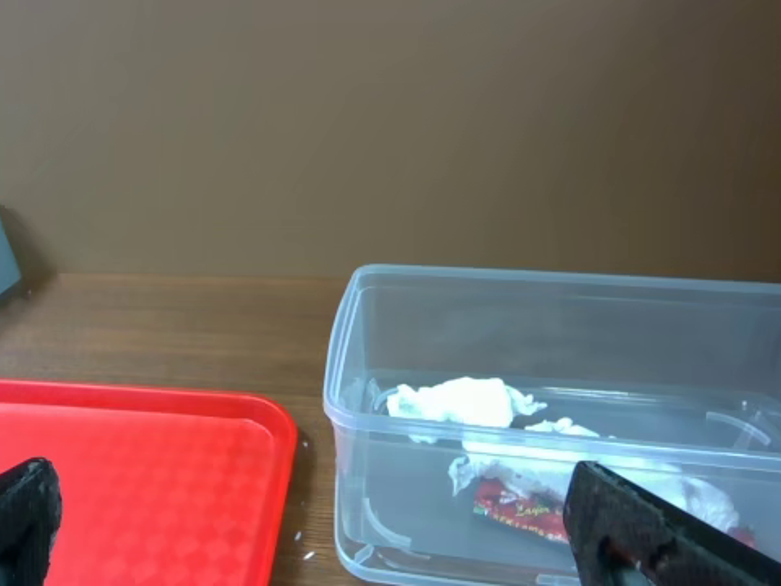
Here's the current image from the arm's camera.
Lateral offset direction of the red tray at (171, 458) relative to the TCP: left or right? The answer is left.
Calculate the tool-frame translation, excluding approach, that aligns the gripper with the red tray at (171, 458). Go 98 mm left and 183 mm down.
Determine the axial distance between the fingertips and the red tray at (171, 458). 209 mm forward.
